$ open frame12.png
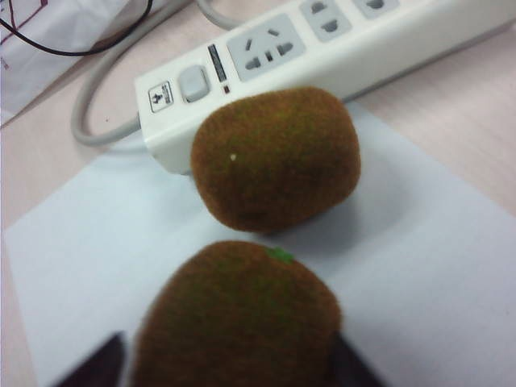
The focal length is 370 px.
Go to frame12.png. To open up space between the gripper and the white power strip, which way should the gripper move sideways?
left

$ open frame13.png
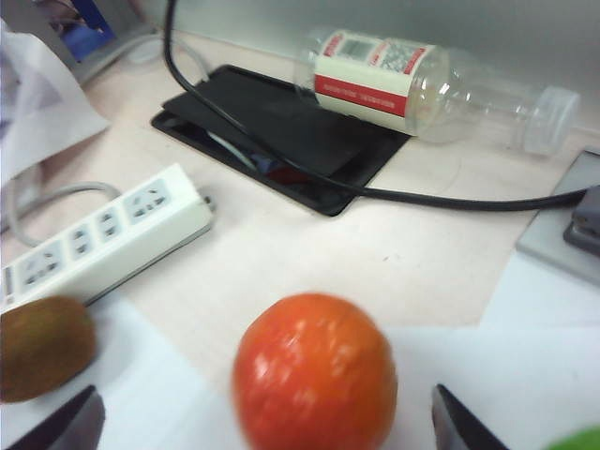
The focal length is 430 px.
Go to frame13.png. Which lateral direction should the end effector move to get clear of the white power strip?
right

